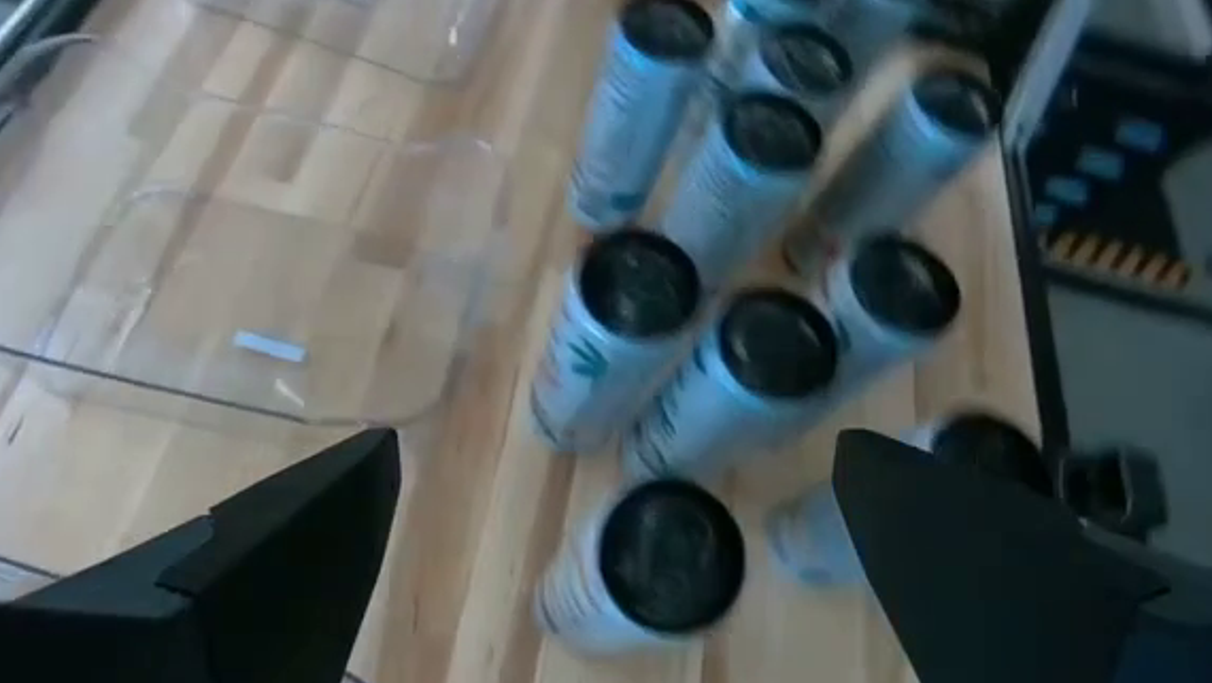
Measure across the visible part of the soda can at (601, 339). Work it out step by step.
Physical size ≈ 5.4 cm
Opposite edges: (553, 323), (669, 363)
Size in pixels = √((669 − 553)² + (363 − 323)²) = 123 px
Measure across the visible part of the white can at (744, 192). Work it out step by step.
Physical size ≈ 5.7 cm
Opposite edges: (691, 160), (787, 218)
Size in pixels = √((787 − 691)² + (218 − 160)²) = 112 px
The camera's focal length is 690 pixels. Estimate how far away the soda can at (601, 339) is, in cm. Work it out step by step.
Distance = focal length × physical size ÷ size in pixels = 690 × 5.4 ÷ 123 = 30.3 cm
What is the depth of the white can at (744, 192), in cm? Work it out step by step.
Distance = focal length × physical size ÷ size in pixels = 690 × 5.7 ÷ 112 = 35.1 cm
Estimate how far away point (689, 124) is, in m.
0.430
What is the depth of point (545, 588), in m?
0.352
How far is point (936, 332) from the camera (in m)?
0.300
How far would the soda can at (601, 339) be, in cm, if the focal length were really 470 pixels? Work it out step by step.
Distance = focal length × physical size ÷ size in pixels = 470 × 5.4 ÷ 123 = 20.6 cm
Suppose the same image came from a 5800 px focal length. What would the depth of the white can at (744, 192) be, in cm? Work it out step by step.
Distance = focal length × physical size ÷ size in pixels = 5800 × 5.7 ÷ 112 = 295.2 cm
